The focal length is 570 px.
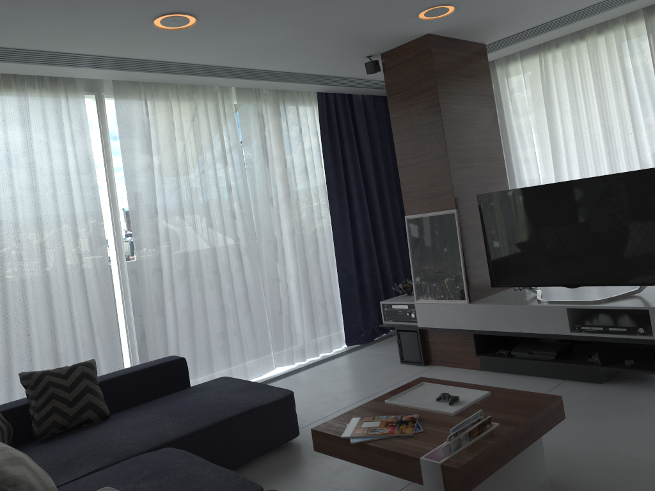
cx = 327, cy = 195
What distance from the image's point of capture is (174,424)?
9.74 feet

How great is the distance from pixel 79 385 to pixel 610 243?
3310mm

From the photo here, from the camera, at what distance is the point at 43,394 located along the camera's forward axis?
122 inches

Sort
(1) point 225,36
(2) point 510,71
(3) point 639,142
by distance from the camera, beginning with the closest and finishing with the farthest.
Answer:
(1) point 225,36, (3) point 639,142, (2) point 510,71

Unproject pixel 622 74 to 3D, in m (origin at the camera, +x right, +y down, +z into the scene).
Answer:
(2.44, -1.00, 4.66)

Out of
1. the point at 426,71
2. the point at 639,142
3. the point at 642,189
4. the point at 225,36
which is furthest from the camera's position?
the point at 639,142

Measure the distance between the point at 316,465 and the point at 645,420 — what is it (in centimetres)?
172

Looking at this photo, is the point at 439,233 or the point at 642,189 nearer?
the point at 642,189

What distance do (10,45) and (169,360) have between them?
7.14 feet

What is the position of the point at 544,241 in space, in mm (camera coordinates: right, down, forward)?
(1494, 323, 3886)

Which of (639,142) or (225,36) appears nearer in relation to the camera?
(225,36)

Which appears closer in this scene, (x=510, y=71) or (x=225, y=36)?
(x=225, y=36)

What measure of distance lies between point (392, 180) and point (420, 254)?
1930 millimetres

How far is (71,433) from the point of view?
10.1 ft

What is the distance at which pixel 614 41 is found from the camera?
475cm

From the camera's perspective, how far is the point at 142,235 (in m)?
4.37

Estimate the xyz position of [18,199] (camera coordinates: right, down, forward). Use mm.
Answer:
(-2110, 32, 3855)

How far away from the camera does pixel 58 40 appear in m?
3.35

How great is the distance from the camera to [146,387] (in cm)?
359

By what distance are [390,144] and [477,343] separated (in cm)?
284

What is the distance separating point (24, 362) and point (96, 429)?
1.05 m

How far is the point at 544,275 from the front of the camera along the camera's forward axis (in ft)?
12.8

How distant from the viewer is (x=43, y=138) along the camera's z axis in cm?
400
